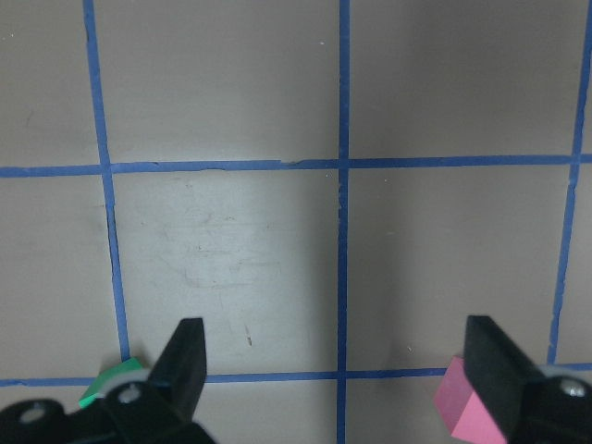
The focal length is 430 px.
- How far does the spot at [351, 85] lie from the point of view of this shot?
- Around 42.0 centimeters
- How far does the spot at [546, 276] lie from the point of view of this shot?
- Around 46.8 centimeters
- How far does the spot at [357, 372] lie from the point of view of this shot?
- Around 48.7 centimeters
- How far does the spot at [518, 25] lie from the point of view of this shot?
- Around 41.2 centimeters
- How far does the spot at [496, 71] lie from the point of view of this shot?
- Around 42.1 centimeters
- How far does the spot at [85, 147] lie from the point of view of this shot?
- Around 42.5 centimeters
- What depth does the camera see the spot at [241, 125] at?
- Around 42.5 centimeters
